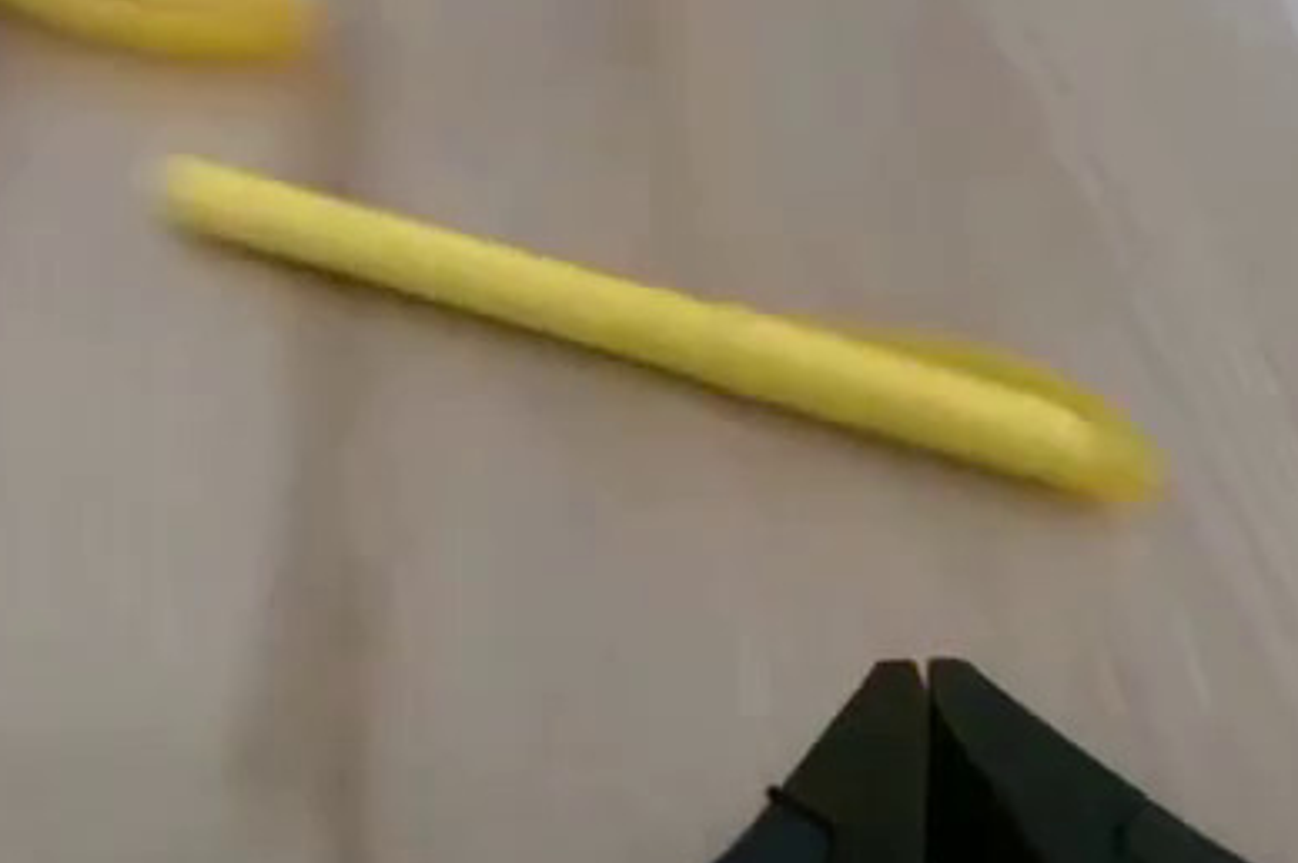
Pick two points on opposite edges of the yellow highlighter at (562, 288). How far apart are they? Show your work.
Actual size ≈ 14.6 cm
Opposite edges: (165, 175), (1153, 457)
Apparent size = √((1153 - 165)² + (457 - 175)²) = 1027 px
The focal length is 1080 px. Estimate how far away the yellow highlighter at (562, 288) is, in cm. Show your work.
Depth = focal length · actual size / apparent size = 1080 · 14.6 / 1027 = 15.4 cm
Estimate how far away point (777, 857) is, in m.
0.065
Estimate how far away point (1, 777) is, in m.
0.109
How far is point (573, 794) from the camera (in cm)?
12.1
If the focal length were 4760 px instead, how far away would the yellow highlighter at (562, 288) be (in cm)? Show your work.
Depth = focal length · actual size / apparent size = 4760 · 14.6 / 1027 = 67.7 cm
